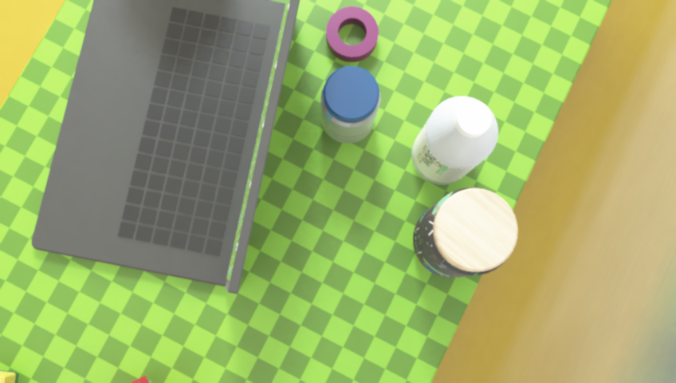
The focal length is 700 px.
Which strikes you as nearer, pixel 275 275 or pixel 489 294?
pixel 275 275

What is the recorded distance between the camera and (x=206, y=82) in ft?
2.54

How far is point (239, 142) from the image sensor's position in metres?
0.77

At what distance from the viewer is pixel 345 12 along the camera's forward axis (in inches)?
30.82

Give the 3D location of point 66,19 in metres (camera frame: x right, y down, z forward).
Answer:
(-0.309, -0.196, 0.794)

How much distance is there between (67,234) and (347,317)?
313 millimetres

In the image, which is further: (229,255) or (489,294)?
(489,294)

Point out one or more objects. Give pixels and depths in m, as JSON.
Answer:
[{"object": "laptop", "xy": [167, 136], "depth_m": 0.764}, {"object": "jar", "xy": [465, 234], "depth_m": 0.630}, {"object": "bottle", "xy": [454, 140], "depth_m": 0.639}]

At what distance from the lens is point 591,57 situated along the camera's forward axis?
4.284 feet

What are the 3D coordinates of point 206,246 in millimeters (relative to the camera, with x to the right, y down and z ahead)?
(-142, 59, 748)

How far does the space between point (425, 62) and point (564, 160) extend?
428mm

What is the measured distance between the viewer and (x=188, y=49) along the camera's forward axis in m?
0.78

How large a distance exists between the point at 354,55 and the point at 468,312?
64.6cm

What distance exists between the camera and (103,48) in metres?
0.78

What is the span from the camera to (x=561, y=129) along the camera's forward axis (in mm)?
1253

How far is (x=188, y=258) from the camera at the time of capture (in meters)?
0.75

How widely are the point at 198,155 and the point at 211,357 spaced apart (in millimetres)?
218
